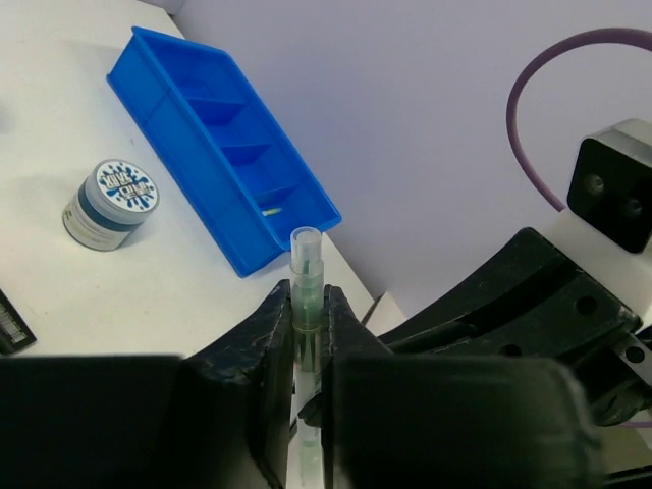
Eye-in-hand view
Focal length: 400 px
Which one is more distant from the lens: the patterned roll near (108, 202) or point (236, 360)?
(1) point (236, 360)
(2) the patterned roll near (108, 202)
2
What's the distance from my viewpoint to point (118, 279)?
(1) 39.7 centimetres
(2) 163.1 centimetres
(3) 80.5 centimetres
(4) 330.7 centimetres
1
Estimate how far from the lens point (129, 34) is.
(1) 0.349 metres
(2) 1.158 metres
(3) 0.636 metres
3
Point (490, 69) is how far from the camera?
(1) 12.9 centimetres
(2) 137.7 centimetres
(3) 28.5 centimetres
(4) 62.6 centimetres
4
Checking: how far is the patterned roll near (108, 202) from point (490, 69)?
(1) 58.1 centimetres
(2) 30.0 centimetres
1
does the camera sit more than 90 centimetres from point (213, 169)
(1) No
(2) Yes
1
